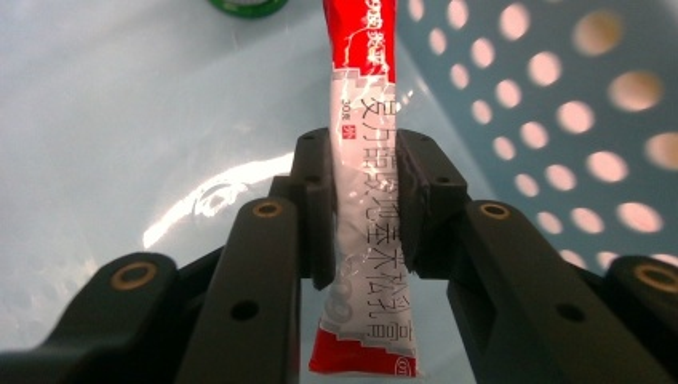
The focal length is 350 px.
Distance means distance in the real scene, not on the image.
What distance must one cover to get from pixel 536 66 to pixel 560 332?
0.07 m

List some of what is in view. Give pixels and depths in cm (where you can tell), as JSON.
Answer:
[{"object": "green-rimmed container", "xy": [248, 8]}, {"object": "red-and-white sachet", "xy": [363, 183], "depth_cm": 9.0}]

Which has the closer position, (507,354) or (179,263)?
(507,354)

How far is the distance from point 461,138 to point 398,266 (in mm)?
73

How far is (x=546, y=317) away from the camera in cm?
5.0

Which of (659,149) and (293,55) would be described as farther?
(293,55)

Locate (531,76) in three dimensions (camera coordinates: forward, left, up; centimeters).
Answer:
(9.4, -5.3, 3.2)

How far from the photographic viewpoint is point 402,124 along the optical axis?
142mm

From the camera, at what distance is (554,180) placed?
10.7 cm

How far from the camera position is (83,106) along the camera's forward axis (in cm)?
13.3

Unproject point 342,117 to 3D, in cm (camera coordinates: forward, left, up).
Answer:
(9.1, -0.1, 2.0)

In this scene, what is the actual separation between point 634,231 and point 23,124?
20.5 cm

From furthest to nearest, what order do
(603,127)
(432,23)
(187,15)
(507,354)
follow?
1. (187,15)
2. (432,23)
3. (603,127)
4. (507,354)

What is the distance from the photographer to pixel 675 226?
0.267 feet

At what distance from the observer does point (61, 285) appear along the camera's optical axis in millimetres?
125

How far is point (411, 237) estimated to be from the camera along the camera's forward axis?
8.4 centimetres

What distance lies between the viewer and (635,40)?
0.07 m
